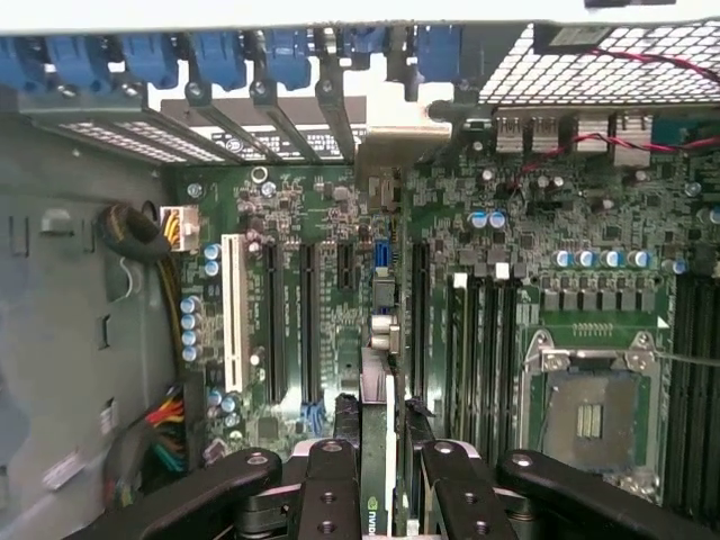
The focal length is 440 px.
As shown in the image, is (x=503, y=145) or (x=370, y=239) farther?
(x=370, y=239)

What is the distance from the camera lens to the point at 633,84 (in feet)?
0.566

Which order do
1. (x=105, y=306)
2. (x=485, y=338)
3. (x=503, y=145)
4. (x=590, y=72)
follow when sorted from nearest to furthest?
(x=590, y=72)
(x=105, y=306)
(x=503, y=145)
(x=485, y=338)

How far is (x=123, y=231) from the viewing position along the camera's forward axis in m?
0.187

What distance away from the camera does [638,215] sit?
23.7 cm

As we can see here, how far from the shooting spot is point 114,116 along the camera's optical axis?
0.465ft

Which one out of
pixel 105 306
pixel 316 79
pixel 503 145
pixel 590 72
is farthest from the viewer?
pixel 503 145

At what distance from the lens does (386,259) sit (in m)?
0.242

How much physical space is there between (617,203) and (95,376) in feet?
0.884

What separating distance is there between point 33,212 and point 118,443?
108mm

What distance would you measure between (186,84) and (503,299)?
0.185 m

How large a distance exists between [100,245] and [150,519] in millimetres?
150

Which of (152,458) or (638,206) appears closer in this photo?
(152,458)

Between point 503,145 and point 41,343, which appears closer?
point 41,343

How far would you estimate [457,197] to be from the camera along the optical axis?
0.789 ft

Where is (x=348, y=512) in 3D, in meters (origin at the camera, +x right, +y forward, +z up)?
(-0.002, 0.078, -0.042)

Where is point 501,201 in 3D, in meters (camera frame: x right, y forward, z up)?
(0.077, 0.239, 0.040)

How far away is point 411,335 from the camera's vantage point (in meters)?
0.246

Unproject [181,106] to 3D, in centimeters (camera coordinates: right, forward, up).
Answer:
(-5.8, 14.3, 5.5)

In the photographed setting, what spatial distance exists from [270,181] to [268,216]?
0.019 meters

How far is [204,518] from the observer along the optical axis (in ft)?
0.273

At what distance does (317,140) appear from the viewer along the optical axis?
18.9 centimetres

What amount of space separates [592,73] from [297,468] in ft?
0.540
